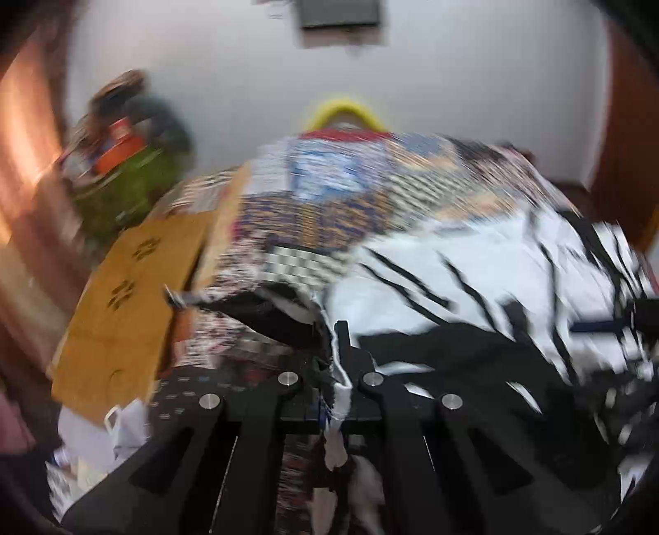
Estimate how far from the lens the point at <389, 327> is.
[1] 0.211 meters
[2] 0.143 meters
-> [1]
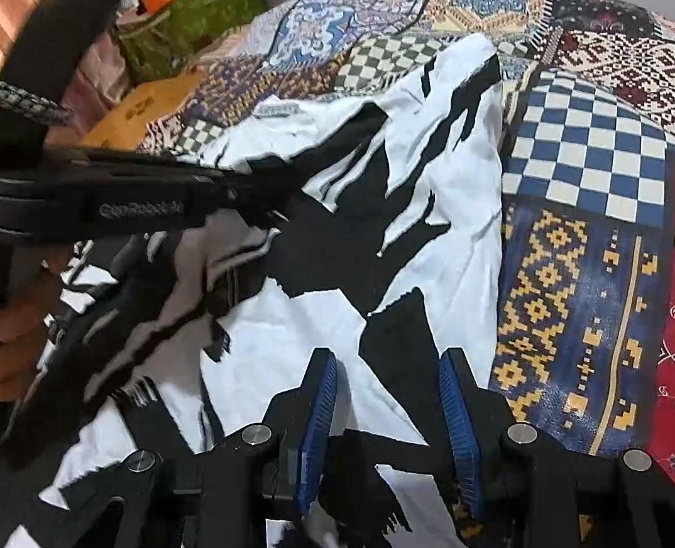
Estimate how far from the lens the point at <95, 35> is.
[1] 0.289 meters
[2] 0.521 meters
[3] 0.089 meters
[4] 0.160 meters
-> [3]
